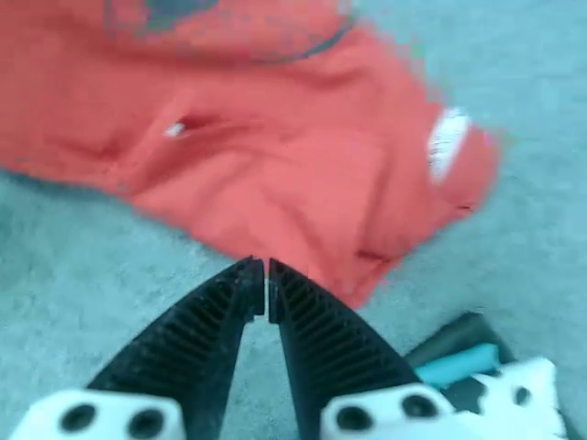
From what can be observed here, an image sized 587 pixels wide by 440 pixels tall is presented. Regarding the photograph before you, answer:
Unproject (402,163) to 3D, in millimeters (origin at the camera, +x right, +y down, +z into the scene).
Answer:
(61, -27, 223)

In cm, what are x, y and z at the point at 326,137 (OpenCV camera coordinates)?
(2.0, -4.1, 22.0)

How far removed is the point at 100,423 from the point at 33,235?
0.570 ft

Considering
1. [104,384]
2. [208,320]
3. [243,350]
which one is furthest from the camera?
[243,350]

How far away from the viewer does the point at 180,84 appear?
20.5 cm

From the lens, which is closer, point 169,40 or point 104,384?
point 104,384

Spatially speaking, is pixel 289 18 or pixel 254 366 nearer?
pixel 289 18

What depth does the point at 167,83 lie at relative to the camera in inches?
8.06

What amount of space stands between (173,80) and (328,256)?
0.393 feet

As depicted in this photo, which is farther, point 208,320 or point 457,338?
point 457,338

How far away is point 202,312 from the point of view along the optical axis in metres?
0.11

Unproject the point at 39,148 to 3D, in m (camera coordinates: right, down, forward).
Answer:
(-0.121, -0.033, 0.204)

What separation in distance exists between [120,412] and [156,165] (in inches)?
6.16

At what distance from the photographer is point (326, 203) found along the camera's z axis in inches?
8.68

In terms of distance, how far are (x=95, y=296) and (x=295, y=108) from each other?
14.5cm

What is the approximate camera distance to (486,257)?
24.7 centimetres

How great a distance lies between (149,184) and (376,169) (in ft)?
0.39

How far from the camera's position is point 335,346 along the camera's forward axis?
9.8 centimetres

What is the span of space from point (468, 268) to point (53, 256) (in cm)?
23.0

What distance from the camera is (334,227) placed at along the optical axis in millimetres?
221

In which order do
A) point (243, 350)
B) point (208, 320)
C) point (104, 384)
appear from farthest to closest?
point (243, 350), point (208, 320), point (104, 384)

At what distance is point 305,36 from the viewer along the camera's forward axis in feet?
0.68

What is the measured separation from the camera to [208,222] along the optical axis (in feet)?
0.73
